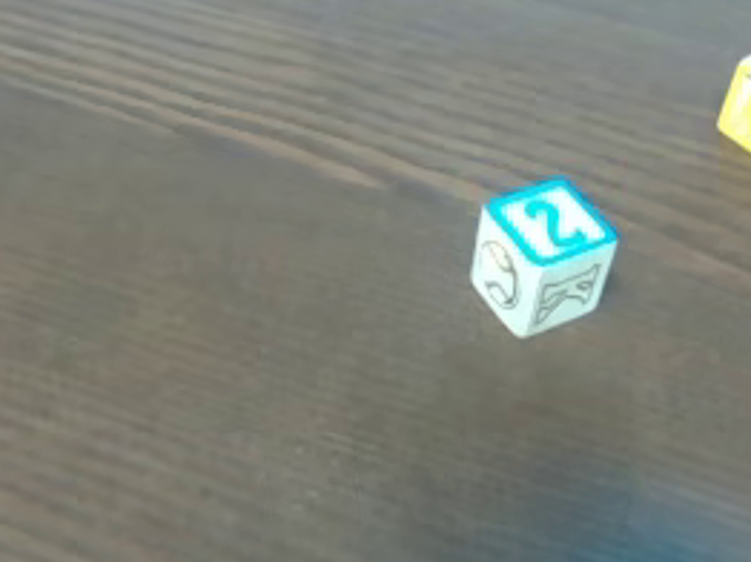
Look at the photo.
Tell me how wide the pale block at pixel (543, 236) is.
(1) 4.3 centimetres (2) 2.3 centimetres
(1)

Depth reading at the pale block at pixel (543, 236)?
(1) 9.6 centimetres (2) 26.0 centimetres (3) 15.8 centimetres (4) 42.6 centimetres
(2)

